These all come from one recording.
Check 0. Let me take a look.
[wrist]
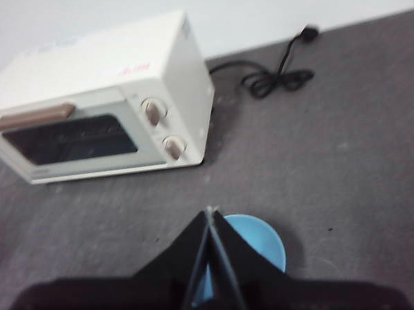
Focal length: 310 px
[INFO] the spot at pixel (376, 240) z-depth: 38 cm
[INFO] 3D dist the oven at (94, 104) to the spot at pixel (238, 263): 41 cm
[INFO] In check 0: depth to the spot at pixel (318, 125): 54 cm
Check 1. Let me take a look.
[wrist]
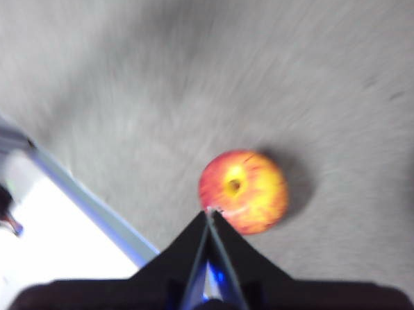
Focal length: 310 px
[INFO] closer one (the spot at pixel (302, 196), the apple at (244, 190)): the apple at (244, 190)
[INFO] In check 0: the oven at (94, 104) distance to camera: 45 cm
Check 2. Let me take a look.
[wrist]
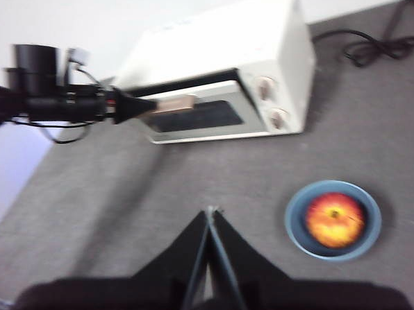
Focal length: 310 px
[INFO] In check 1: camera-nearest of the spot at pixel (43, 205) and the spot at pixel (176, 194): the spot at pixel (176, 194)
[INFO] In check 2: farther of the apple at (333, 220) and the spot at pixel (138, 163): the spot at pixel (138, 163)
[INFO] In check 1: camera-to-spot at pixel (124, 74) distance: 43 cm
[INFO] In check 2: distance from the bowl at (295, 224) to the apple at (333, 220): 6 cm
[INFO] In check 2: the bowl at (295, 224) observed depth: 47 cm
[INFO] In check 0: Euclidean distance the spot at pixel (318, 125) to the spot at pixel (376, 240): 22 cm
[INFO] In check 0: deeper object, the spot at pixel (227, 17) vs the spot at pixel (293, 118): the spot at pixel (227, 17)
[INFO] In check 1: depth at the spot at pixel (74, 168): 43 cm
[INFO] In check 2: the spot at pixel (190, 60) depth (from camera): 57 cm
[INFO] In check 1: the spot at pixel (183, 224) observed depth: 34 cm
